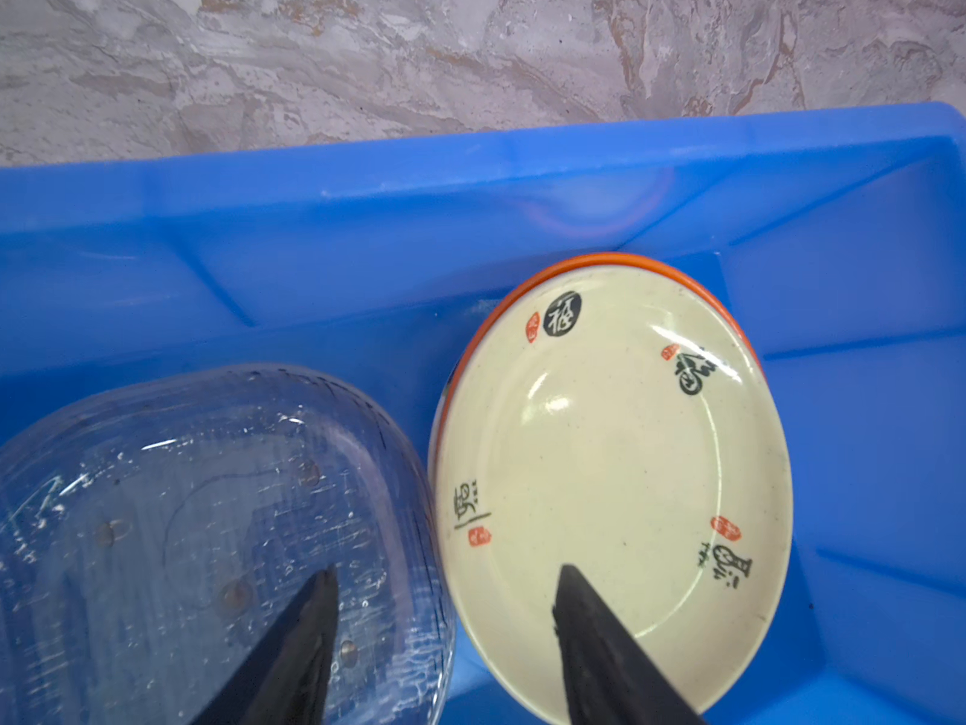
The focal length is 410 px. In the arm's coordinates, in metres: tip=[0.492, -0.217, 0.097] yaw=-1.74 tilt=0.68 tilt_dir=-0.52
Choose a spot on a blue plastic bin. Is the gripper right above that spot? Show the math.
Blue plastic bin: at (59, 283)
Spot straight below the gripper: (407, 529)
Error right in the picture ≈ -0.087 m
Error up in the picture ≈ 0.064 m
Picture right, in the arm's axes = (cos(yaw), sin(yaw)) = (cos(-1.74), sin(-1.74)) = (-0.168, -0.986)
Picture up, in the arm's axes = (-sin(yaw), cos(yaw)) = (0.986, -0.168)
Move = error right * picture right + error up * picture up = -0.087 * (-0.168, -0.986) + 0.064 * (0.986, -0.168) = (0.078, 0.075) m
New position = tip + move = (0.492, -0.217) + (0.078, 0.075) = (0.570, -0.142) m
Distance to move = sqrt(0.078^2 + 0.075^2) = 0.108 m
Lined up (within 0.02 m)? 0.108 >= 0.02, so no
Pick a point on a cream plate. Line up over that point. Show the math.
Cream plate: at (610, 461)
Spot straight below the gripper: (407, 529)
Error right in the picture ≈ 0.078 m
Error up in the picture ≈ 0.022 m
Picture right, in the arm's axes = (cos(yaw), sin(yaw)) = (cos(-1.74), sin(-1.74)) = (-0.168, -0.986)
Picture up, in the arm's axes = (-sin(yaw), cos(yaw)) = (0.986, -0.168)
Move = error right * picture right + error up * picture up = 0.078 * (-0.168, -0.986) + 0.022 * (0.986, -0.168) = (0.009, -0.081) m
New position = tip + move = (0.492, -0.217) + (0.009, -0.081) = (0.501, -0.298) m
Distance to move = sqrt(0.009^2 + (-0.081)^2) = 0.081 m
Lined up before the move (within 0.02 m)? 0.081 >= 0.02, so no
